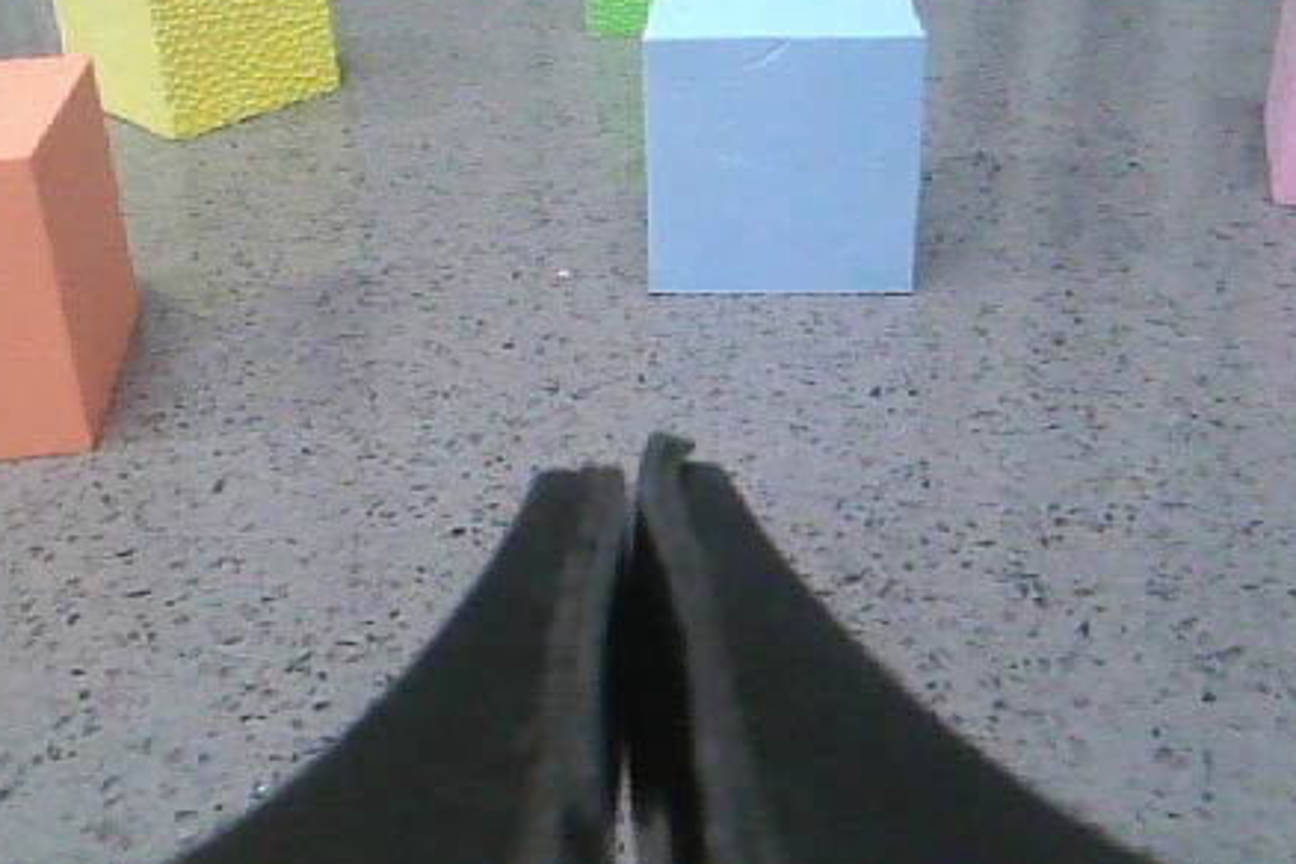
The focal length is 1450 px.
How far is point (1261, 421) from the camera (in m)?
0.275
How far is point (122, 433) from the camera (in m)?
0.287
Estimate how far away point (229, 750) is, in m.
0.210
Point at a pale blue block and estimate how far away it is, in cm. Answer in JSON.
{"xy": [785, 69], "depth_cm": 30.6}
